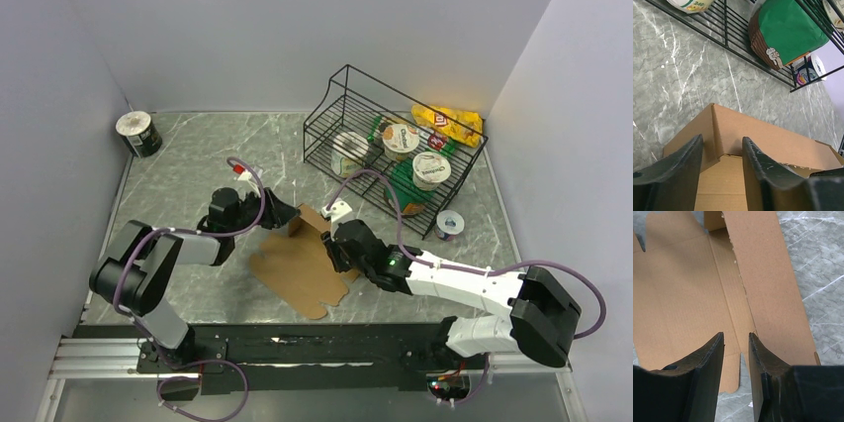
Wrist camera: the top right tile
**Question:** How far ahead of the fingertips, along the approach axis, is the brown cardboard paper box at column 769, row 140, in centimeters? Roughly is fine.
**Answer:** 2 centimeters

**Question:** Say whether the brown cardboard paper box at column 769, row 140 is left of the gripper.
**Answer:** no

